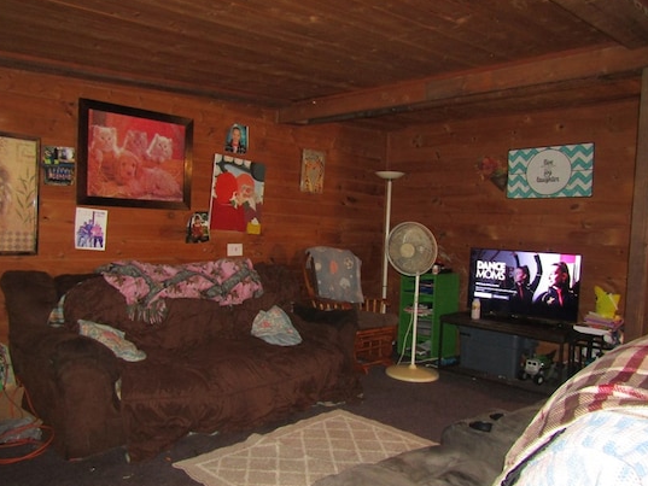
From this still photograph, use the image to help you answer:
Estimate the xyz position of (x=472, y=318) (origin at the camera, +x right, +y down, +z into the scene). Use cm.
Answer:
(128, 66, 490)

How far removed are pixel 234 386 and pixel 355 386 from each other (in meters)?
1.02

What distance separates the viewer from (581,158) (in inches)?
188

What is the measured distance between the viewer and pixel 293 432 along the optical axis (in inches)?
134

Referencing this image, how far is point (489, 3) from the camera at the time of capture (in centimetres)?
258

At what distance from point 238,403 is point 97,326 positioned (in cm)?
97

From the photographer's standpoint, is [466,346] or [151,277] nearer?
[151,277]

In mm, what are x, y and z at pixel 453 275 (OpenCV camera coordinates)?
(1225, 310, 5387)

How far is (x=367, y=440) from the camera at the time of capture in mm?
3324

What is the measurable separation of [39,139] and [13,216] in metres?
0.53

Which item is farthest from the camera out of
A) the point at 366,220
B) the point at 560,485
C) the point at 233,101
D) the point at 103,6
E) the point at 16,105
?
the point at 366,220

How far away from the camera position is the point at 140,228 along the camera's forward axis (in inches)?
166

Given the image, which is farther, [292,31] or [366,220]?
[366,220]

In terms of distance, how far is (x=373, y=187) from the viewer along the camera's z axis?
20.0ft

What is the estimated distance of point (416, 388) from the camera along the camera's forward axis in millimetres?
4441

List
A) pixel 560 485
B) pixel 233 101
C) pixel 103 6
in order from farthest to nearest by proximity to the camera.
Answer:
1. pixel 233 101
2. pixel 103 6
3. pixel 560 485

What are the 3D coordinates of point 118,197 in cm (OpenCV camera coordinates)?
(-148, -33, 406)

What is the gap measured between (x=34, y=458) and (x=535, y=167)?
14.4ft

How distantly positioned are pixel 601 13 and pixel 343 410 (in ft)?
8.96

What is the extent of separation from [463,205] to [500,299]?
1.07 m

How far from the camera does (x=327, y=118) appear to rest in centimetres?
469

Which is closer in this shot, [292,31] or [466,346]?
[292,31]

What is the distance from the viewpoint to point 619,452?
833 mm
